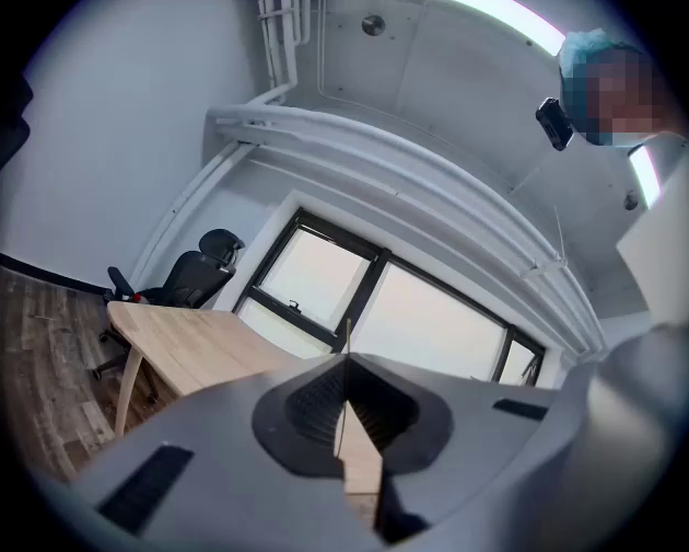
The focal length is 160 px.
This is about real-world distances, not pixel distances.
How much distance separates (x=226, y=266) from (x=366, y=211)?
99.3 centimetres

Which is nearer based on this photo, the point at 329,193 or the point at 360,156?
the point at 360,156

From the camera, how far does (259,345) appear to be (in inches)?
29.56

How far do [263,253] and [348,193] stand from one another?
83.7 cm

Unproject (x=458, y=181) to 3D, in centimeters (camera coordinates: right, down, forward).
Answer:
(60.9, -50.3, 70.6)

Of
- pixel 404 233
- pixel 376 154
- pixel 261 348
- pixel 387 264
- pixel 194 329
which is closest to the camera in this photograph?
pixel 194 329

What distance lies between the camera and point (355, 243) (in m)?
1.41

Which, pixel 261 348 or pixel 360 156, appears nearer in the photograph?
pixel 261 348

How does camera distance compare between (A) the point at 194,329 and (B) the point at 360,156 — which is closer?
(A) the point at 194,329

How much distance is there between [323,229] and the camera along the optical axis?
1.42 metres

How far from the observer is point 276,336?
1.24 m

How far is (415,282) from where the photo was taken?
4.651ft

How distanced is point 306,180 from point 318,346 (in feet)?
4.46

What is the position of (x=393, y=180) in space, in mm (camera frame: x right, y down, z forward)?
(303, -596, 921)

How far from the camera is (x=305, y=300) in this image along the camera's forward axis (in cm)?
133.5

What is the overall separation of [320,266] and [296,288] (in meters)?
0.28

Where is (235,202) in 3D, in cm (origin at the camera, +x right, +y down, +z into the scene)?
(-90.8, -61.9, 116.3)

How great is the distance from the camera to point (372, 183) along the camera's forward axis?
1.08 metres

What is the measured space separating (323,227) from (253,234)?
0.60 metres

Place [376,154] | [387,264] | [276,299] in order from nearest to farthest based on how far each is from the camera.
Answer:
[376,154] < [276,299] < [387,264]

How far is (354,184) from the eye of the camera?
1.18m

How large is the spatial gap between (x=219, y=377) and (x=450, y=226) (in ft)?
4.92

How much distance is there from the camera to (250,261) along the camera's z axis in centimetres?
115.1
